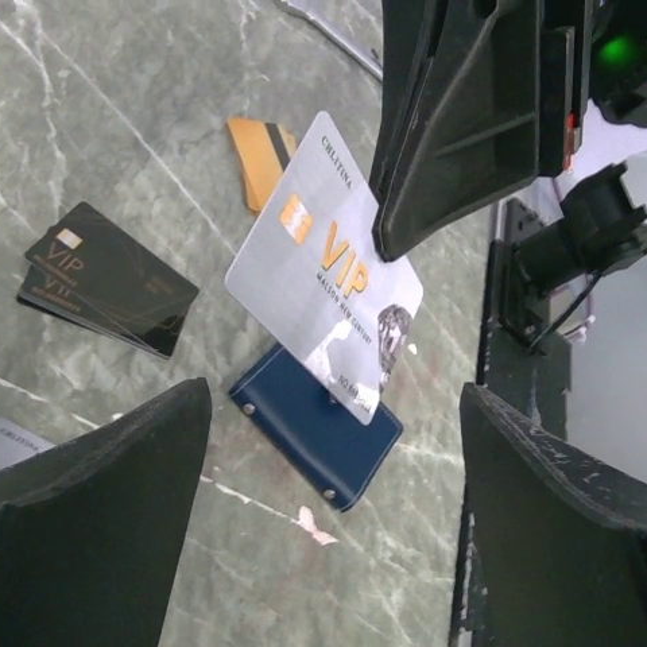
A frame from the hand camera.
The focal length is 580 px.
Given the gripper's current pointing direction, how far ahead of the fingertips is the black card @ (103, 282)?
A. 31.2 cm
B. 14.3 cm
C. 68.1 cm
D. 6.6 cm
B. 14.3 cm

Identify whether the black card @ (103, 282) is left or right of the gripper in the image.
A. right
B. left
B. left

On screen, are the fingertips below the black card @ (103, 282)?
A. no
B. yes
B. yes

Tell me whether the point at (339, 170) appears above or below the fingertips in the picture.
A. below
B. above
B. above

